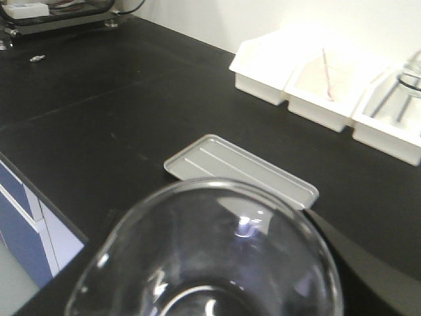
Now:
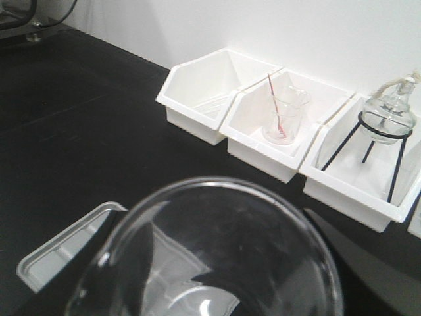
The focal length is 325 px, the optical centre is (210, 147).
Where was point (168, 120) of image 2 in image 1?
[236, 86]
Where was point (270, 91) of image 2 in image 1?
[324, 61]
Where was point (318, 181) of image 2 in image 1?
[367, 125]
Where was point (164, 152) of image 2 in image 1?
[239, 108]
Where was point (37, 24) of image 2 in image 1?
[116, 11]
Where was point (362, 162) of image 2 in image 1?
[398, 121]
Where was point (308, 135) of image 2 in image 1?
[359, 91]
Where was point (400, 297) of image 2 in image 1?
on the gripper
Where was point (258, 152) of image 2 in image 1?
[317, 105]
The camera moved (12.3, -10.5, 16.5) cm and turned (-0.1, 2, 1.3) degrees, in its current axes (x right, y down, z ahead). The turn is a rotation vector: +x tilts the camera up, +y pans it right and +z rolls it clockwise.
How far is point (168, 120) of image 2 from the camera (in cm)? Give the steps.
Same point in image 1: (236, 86)
Lens distortion: small
With the camera's turn undone = (236, 86) rotated by (0.1, -2, -1.3) degrees = (223, 85)
Shift in x = 223 - 168 = 55 px
Pixels from centre = 223 - 210 = 13 px
Depth = (focal length * move right - pixels from centre * move ahead) / shift = (325 * 12.3 - 13 * 16.5) / 55 = (3997.5 - 214.5) / 55 = 3783 / 55 = 68.8 cm
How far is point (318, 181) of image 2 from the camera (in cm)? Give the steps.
Same point in image 1: (367, 125)
Lens distortion: small
With the camera's turn undone = (367, 125) rotated by (0.1, -2, -1.3) degrees = (353, 121)
Shift in y = 121 - 181 = -60 px
Pixels from centre = 121 - 147 = -26 px
Depth = (focal length * move down - pixels from centre * move ahead) / shift = (325 * (-10.5) - (-26) * 16.5) / (-60) = (-3412.5 - (-429)) / (-60) = -2983.5 / (-60) = 49.7 cm
